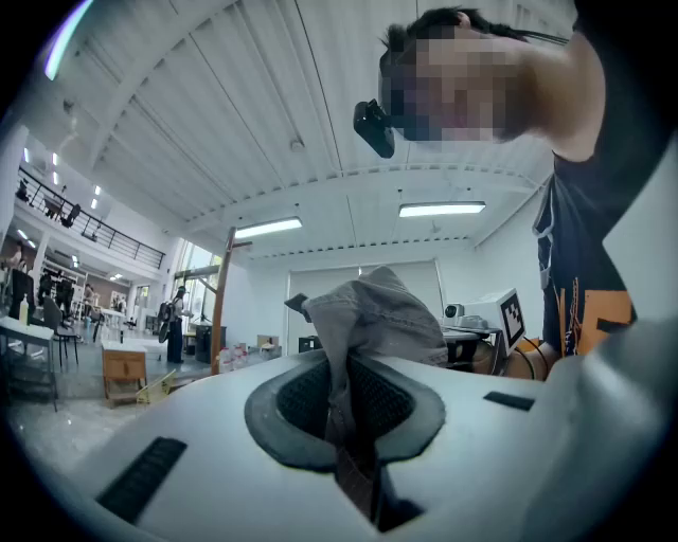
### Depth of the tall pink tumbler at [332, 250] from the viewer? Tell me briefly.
I'd need a view that shows the tall pink tumbler, and this one doesn't.

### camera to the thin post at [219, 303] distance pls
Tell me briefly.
I'd say 1.8 feet.

